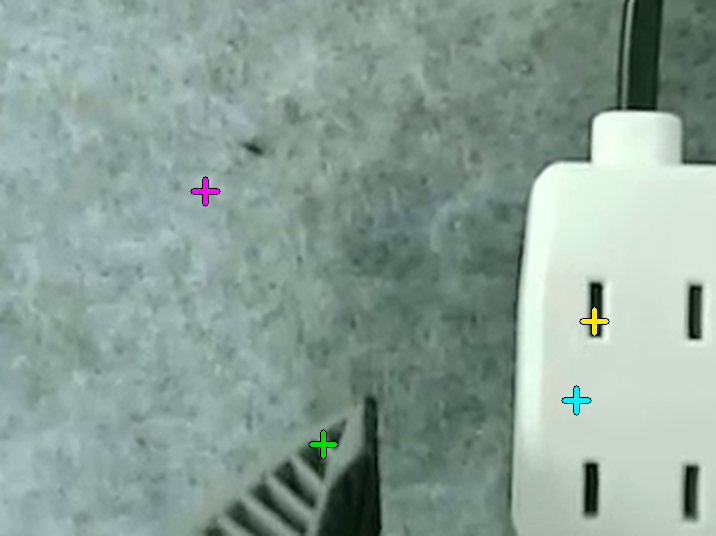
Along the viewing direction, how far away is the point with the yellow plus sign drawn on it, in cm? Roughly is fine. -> About 12 cm.
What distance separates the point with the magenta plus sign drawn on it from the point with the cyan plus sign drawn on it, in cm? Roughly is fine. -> About 6 cm.
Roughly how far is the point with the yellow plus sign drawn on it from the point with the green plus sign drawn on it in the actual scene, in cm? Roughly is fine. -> About 3 cm.
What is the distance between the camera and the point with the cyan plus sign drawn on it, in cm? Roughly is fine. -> About 11 cm.
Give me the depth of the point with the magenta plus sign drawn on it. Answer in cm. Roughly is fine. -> About 15 cm.
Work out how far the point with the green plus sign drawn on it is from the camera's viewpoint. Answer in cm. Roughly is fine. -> About 11 cm.
